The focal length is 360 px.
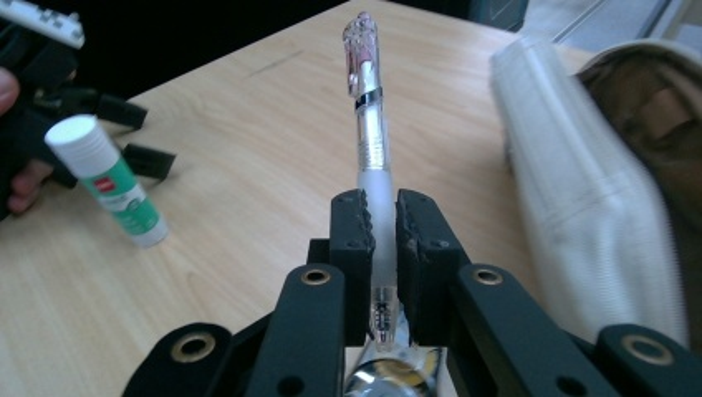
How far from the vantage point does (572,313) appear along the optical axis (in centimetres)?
12.5

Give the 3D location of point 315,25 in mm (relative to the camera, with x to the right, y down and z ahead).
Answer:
(-50, -247, 513)

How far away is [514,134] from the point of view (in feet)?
0.59

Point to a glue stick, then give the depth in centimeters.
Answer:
(110,182), 21.4 centimeters

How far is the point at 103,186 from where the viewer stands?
213 millimetres

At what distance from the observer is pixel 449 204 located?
0.882ft

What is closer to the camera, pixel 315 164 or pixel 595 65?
pixel 595 65

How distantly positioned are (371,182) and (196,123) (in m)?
0.32

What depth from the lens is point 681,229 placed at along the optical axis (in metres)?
0.18

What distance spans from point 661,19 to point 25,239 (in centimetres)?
183.0

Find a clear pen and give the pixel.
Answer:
(368,124)

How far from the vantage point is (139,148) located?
278mm

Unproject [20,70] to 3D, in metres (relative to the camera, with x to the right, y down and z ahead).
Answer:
(-0.213, -0.083, 0.232)

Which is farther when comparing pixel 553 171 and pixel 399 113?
pixel 399 113

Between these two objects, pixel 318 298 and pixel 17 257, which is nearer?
pixel 318 298

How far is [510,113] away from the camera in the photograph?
0.19 meters

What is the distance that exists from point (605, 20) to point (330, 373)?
2.48 metres

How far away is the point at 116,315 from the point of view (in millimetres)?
223

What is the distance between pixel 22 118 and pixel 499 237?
32.6 centimetres
